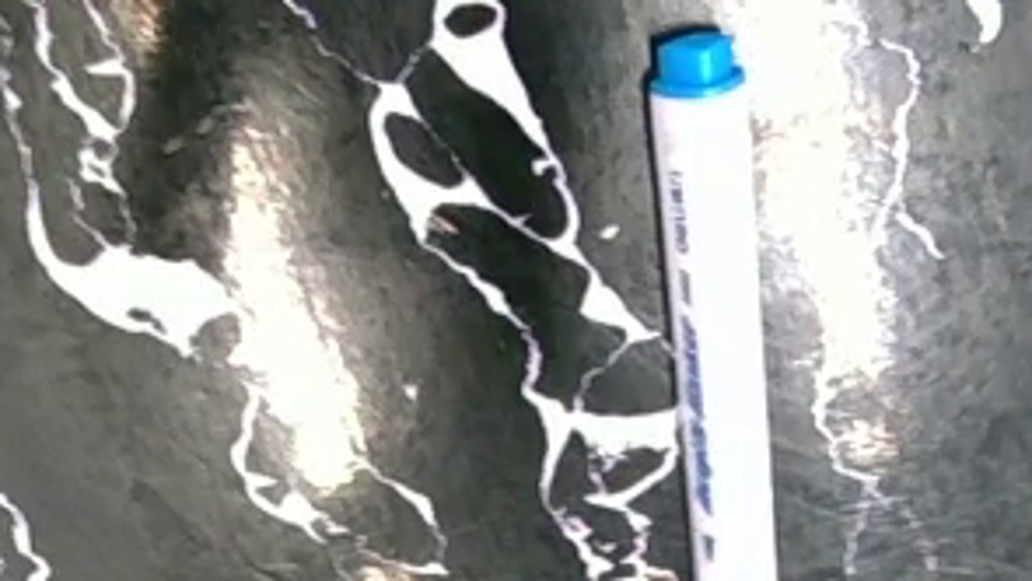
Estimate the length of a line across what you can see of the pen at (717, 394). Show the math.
Actual size ≈ 1.3 cm
Edges: (681, 398), (768, 390)
Size in pixels = √((768 − 681)² + (398 − 390)²) = 87 px
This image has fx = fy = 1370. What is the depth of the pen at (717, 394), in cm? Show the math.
Depth = focal length × actual size ÷ size in pixels = 1370 × 1.3 ÷ 87 = 20.5 cm
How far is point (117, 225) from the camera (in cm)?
20.9
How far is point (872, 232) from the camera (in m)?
0.205
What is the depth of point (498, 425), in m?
0.222
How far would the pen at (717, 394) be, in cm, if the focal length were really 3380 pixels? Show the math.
Depth = focal length × actual size ÷ size in pixels = 3380 × 1.3 ÷ 87 = 50.5 cm
